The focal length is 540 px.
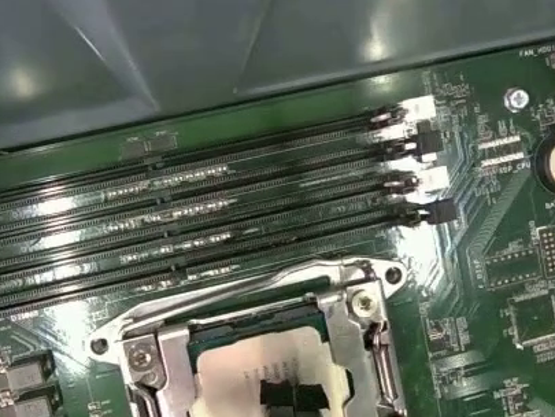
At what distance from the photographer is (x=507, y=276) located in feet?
0.60

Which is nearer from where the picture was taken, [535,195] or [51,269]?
[51,269]

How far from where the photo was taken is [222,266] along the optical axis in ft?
0.56

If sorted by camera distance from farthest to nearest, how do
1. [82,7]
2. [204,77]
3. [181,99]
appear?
[181,99] → [204,77] → [82,7]

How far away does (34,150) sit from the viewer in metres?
0.16

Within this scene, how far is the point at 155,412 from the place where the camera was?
0.545 ft

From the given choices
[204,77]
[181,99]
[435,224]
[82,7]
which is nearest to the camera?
[82,7]

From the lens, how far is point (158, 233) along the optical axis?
167 millimetres

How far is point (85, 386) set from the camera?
6.59 inches

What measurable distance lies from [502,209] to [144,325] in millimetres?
123

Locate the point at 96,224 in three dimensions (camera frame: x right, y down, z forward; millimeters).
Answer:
(-55, 5, 164)

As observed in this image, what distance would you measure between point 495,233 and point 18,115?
151mm

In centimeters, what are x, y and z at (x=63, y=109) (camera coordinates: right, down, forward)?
(-5.7, -2.7, 14.2)

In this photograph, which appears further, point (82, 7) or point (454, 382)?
point (454, 382)

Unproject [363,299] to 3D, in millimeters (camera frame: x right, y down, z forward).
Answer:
(27, 29, 173)

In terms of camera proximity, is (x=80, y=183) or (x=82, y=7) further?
(x=80, y=183)

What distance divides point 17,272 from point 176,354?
0.178 feet

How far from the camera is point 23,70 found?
3.64 inches

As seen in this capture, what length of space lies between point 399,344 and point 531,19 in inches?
4.14

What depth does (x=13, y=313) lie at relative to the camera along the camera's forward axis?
0.530 ft

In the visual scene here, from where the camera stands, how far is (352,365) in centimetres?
17.1

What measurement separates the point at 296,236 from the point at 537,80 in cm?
9.7
